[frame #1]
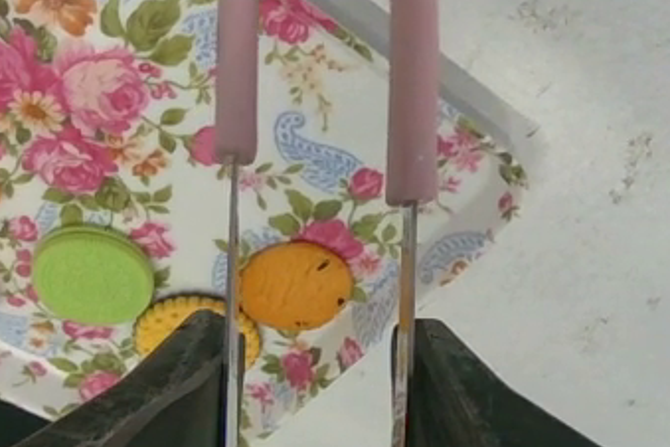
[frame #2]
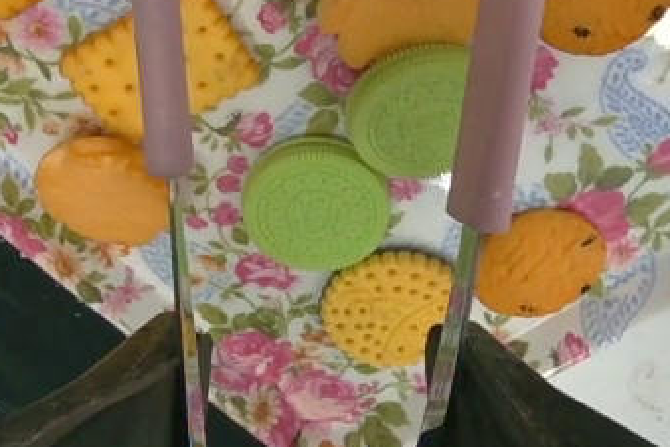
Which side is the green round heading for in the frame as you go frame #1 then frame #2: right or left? right
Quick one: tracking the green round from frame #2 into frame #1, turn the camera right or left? left
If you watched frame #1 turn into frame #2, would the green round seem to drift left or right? right
